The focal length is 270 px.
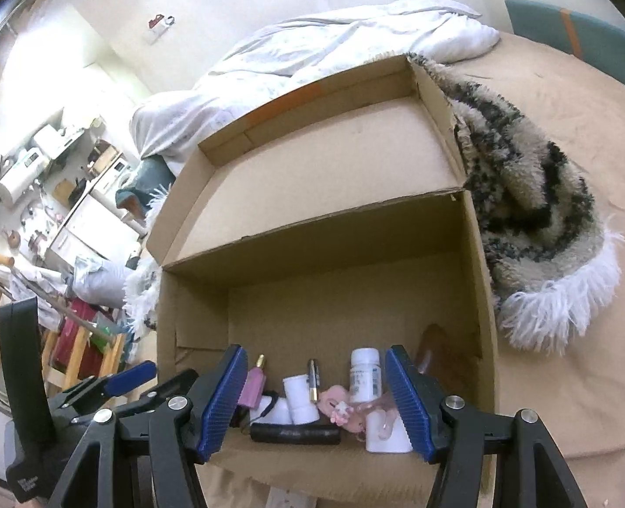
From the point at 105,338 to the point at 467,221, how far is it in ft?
5.702

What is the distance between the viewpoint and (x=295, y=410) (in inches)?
8.75

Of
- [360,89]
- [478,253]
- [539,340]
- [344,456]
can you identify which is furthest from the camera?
[360,89]

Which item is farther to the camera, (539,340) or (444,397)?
(539,340)

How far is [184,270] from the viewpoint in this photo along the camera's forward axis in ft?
0.833

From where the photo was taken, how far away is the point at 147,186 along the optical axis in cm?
50.5

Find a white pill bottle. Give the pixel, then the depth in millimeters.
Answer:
(364, 374), 200 millimeters

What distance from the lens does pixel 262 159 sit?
286 millimetres

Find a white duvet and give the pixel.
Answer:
[320,43]

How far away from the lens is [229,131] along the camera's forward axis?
0.314m

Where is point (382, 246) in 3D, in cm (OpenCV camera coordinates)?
(5.7, -0.7, 21.6)

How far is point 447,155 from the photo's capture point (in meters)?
0.155

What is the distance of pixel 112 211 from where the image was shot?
2208 millimetres

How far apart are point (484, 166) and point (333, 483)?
0.932 ft

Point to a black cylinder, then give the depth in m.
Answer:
[296,433], 0.207 m

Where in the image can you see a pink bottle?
[252,385]

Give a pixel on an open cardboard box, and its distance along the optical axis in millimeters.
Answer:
[320, 293], 273 millimeters

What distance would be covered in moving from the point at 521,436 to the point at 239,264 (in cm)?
24.5

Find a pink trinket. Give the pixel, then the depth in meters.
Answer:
[342,408], 0.205 meters

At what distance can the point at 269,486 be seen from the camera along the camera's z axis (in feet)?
0.655

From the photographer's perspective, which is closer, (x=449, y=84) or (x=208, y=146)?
(x=449, y=84)

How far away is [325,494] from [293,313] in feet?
0.609

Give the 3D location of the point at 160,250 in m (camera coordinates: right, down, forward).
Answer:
(-0.164, -0.007, 0.259)
